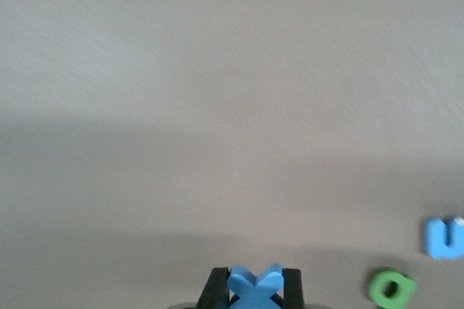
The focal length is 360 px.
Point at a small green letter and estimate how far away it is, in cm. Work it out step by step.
Position in the image: (391, 288)
Edge pixels: (369, 284), (406, 304)
Apparent size = √((406 − 369)² + (304 − 284)²) = 42 px
Real size ≈ 2.6 cm
Depth = focal length × real size / apparent size = 360 × 2.6 / 42 = 22.3 cm
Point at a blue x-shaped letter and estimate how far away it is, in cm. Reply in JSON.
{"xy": [254, 292], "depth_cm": 14.8}
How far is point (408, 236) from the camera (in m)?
0.221
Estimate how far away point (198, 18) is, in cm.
20.1
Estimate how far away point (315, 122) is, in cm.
21.0
